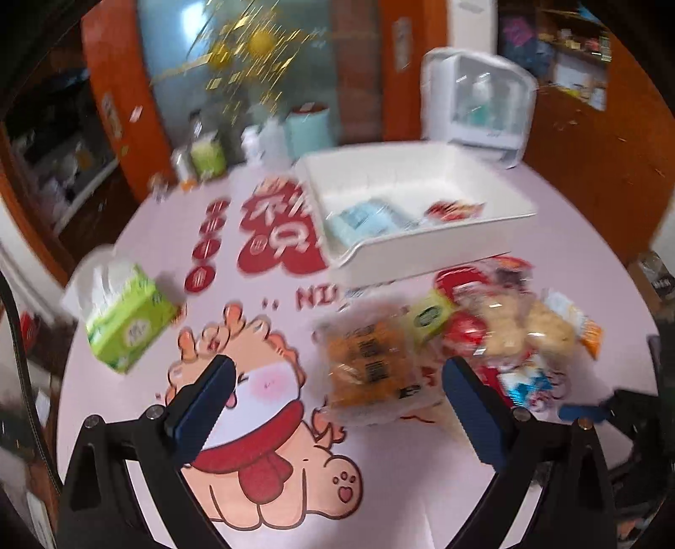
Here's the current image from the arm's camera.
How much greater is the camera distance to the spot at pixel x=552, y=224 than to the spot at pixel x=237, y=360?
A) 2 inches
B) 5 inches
B
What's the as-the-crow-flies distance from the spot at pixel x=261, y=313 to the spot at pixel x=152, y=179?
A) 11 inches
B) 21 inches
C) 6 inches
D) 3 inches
B
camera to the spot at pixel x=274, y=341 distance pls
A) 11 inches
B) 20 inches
A
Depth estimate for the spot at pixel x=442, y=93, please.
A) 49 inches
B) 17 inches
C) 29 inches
B
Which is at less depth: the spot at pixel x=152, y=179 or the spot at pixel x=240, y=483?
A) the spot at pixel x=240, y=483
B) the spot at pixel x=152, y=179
A
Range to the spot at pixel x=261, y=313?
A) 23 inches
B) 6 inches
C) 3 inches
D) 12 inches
D
